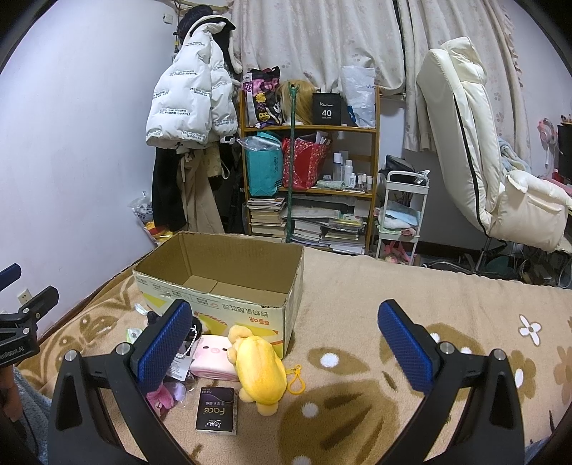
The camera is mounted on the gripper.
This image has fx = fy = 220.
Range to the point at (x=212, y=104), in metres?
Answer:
I'd estimate 0.842 m.
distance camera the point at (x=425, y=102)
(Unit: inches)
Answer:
Approximately 32.5 in.
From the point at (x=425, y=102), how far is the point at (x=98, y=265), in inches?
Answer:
Roughly 78.0 in.
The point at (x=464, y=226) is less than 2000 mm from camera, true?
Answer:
yep
